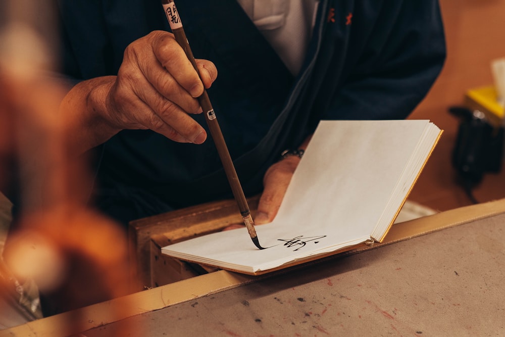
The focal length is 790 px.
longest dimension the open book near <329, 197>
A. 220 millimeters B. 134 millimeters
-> A
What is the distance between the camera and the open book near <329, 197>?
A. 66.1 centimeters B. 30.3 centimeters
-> A
